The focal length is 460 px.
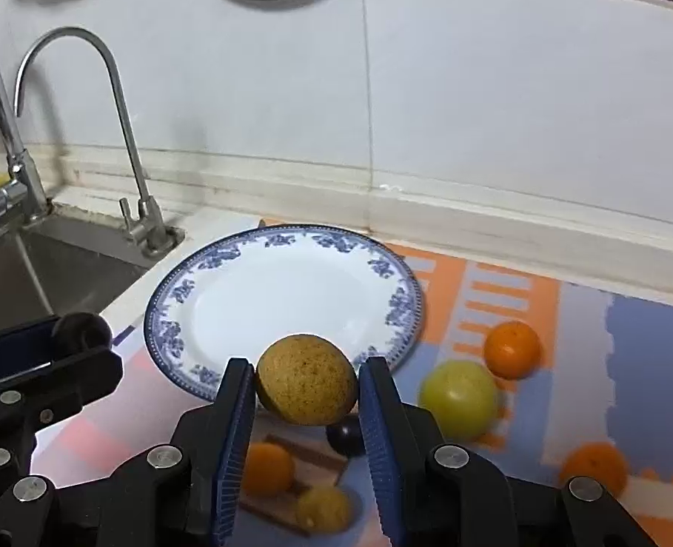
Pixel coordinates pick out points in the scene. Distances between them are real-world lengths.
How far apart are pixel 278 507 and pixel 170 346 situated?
14.9 centimetres

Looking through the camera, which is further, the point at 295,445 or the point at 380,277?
the point at 380,277

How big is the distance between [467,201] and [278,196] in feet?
0.638

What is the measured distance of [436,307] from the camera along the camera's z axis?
0.356 meters

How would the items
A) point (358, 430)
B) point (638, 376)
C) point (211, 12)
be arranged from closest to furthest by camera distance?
point (358, 430)
point (638, 376)
point (211, 12)

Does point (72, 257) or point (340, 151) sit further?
point (72, 257)

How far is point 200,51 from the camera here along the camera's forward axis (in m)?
0.419

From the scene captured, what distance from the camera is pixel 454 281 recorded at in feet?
1.239

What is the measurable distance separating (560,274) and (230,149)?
362 millimetres

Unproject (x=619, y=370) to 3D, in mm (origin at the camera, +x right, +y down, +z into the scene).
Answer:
(208, 73, 284)

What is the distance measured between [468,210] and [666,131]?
0.644 ft

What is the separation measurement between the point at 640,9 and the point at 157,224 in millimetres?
499

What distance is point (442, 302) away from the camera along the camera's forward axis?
14.20 inches

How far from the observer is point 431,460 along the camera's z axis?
7.7 cm

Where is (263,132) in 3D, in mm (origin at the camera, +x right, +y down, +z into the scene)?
(-74, -145, 450)

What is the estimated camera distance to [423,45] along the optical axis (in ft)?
1.108

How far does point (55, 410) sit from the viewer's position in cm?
11.5

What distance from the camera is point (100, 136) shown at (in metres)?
0.556

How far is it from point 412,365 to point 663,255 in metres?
0.253

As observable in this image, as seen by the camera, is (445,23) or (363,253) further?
(363,253)

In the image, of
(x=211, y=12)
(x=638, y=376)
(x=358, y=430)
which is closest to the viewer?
(x=358, y=430)

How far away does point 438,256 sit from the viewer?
1.315 ft

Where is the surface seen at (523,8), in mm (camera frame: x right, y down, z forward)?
(147, -200, 287)
